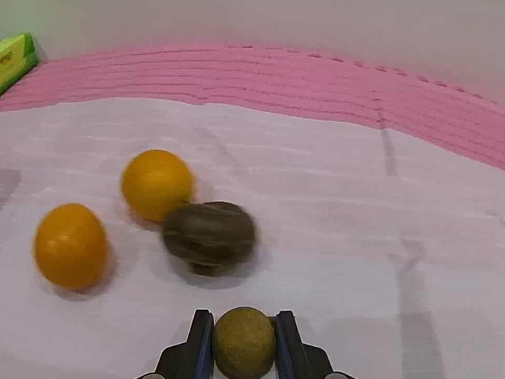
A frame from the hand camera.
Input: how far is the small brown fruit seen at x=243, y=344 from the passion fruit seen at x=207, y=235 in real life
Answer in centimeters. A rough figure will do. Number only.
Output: 4
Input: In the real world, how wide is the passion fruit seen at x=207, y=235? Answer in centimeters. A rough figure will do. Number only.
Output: 4
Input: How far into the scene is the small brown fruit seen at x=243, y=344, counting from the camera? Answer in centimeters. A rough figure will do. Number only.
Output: 10
